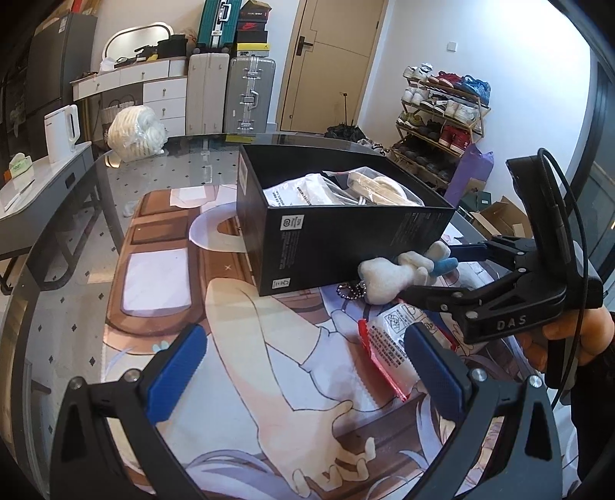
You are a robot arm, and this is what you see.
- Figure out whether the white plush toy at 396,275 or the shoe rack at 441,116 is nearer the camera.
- The white plush toy is closer to the camera.
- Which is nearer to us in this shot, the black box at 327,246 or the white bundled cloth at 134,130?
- the black box
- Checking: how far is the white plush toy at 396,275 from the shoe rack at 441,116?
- Close to 1.63 metres.
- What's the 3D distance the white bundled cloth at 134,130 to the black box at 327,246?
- Estimated: 0.38 metres.
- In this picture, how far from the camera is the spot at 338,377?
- Maybe 0.13 metres.
